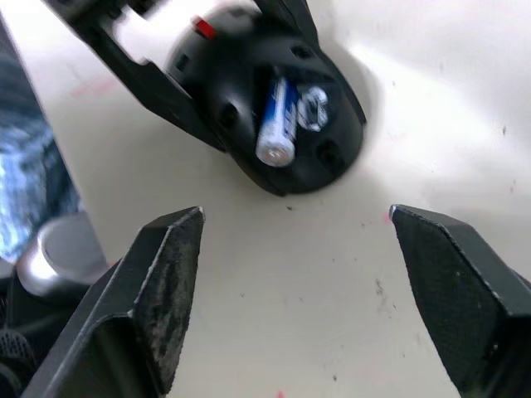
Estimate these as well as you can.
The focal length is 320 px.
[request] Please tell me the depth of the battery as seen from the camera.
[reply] 5 inches.
